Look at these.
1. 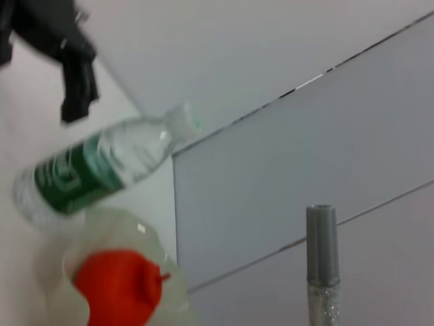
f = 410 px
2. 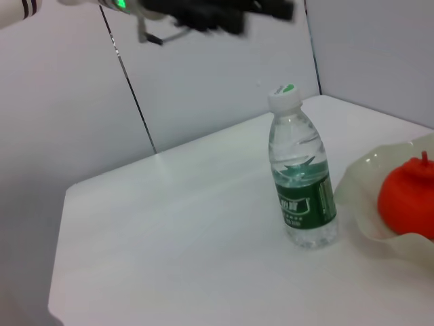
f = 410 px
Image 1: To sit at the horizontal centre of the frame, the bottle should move right.
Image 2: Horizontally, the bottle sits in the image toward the right.
